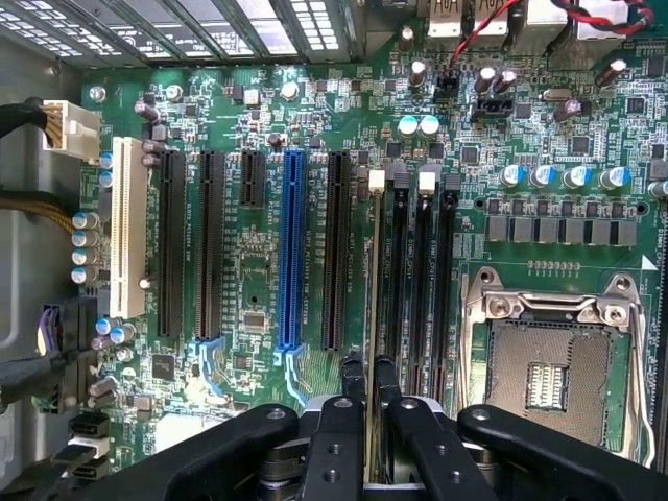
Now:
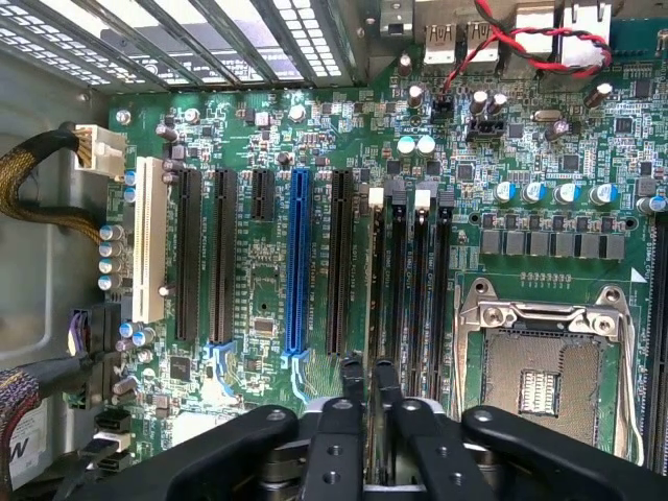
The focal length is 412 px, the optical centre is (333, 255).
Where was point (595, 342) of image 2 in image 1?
[605, 333]
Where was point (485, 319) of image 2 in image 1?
[491, 310]
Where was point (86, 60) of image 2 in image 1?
[53, 25]
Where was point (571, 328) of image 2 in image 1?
[580, 318]
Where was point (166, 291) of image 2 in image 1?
[147, 284]
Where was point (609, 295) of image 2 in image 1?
[619, 284]
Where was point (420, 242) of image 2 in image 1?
[422, 229]
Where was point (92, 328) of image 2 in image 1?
[65, 325]
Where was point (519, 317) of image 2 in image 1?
[526, 308]
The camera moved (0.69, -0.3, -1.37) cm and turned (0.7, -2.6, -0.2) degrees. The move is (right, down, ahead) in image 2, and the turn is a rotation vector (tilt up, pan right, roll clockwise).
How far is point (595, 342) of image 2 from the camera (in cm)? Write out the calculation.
Match in image 1: (605, 333)
Lens distortion: small
With the camera's turn undone = (605, 333) rotated by (-0.7, 2.6, 0.2) degrees = (633, 342)
Disparity in x = 633 − 595 = 38 px
Pixels from centre = 633 − 333 = 300 px
Depth = (focal length × move right − pixels from centre × move ahead) / disparity = (412 × 0.69 − 300 × (-1.37)) / 38 = (284.28 − (-411)) / 38 = 695.28 / 38 = 18.3 cm
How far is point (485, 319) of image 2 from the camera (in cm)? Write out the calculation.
Match in image 1: (491, 310)
Lens distortion: small
With the camera's turn undone = (491, 310) rotated by (-0.7, 2.6, 0.2) degrees = (513, 317)
Disparity in x = 513 − 485 = 28 px
Pixels from centre = 513 − 333 = 180 px
Depth = (focal length × move right − pixels from centre × move ahead) / disparity = (412 × 0.69 − 180 × (-1.37)) / 28 = (284.28 − (-246.6)) / 28 = 530.88 / 28 = 19.0 cm
